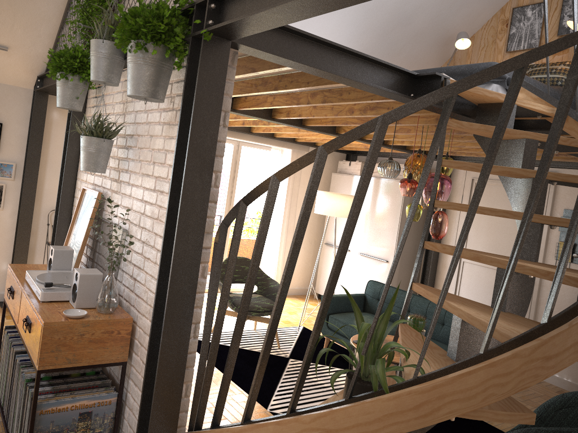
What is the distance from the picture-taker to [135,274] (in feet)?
8.89

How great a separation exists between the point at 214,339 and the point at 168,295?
1.23ft

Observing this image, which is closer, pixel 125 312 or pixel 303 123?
pixel 125 312

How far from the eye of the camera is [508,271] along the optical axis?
1.76 m

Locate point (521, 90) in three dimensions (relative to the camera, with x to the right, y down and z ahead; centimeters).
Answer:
(163, -74, 351)

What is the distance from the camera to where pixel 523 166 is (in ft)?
9.21

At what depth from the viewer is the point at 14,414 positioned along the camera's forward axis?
274 centimetres

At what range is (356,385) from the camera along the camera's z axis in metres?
1.92

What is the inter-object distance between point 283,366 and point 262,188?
10.5ft

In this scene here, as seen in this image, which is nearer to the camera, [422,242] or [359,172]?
[422,242]

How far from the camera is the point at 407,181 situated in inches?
151

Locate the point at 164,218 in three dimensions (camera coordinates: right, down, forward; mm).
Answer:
(-616, 115, 2475)

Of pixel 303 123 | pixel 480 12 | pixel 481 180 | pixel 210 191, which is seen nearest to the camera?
pixel 481 180

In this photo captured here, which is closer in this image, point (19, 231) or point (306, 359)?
point (306, 359)

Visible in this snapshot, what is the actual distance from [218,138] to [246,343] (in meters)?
3.54

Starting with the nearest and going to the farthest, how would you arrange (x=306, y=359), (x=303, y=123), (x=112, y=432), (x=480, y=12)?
(x=306, y=359) < (x=112, y=432) < (x=303, y=123) < (x=480, y=12)

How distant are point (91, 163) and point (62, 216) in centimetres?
127

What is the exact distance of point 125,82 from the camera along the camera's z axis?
3.19 m

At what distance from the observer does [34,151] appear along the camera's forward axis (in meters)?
5.39

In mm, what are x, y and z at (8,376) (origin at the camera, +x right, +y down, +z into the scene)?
(-1685, 1094, 3008)

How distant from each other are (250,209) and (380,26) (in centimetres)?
319

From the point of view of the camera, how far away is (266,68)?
281cm

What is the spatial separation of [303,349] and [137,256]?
314 cm
